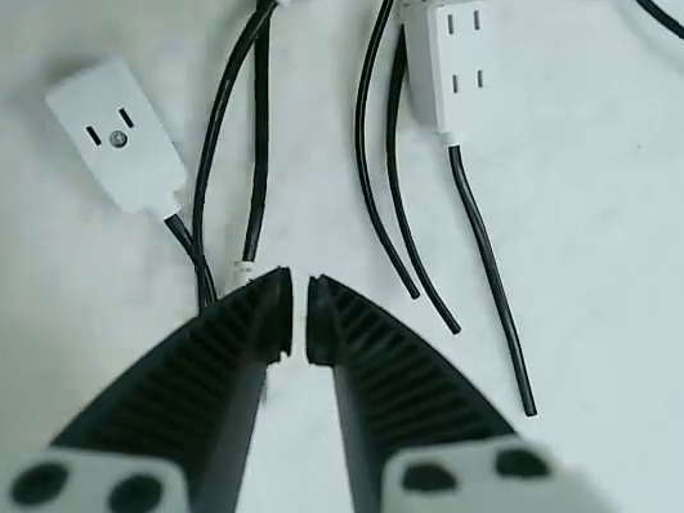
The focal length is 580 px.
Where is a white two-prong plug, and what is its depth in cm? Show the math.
Location: (450, 41)
Edge pixels: (446, 3), (458, 143)
Span in pixels = √((458 - 446)² + (143 - 3)²) = 141 px
Actual span ≈ 5.6 cm
Distance from the camera = focal length · actual span / span in pixels = 580 · 5.6 / 141 = 23.0 cm
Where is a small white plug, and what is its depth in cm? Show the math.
Location: (101, 106)
Edge pixels: (79, 73), (167, 217)
Span in pixels = √((167 - 79)² + (217 - 73)²) = 169 px
Actual span ≈ 5.6 cm
Distance from the camera = focal length · actual span / span in pixels = 580 · 5.6 / 169 = 19.2 cm
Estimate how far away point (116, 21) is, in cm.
20.5
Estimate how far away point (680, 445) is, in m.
0.29
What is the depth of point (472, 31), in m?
0.21
